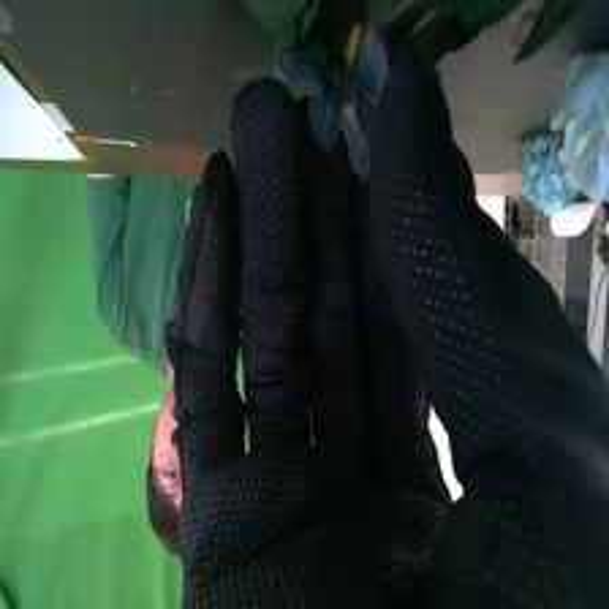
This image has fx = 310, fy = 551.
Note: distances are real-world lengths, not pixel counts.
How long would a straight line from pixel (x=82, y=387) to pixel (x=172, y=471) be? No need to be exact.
67 cm
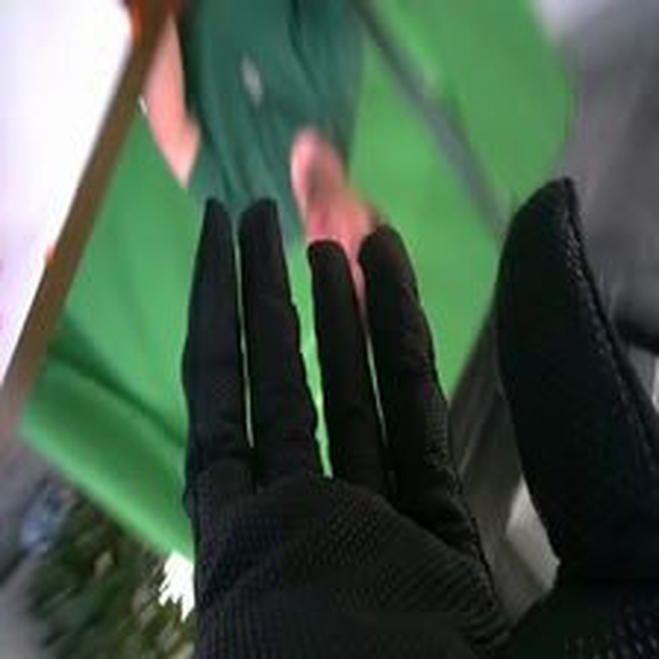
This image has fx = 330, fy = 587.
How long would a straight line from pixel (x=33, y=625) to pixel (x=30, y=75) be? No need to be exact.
325 cm
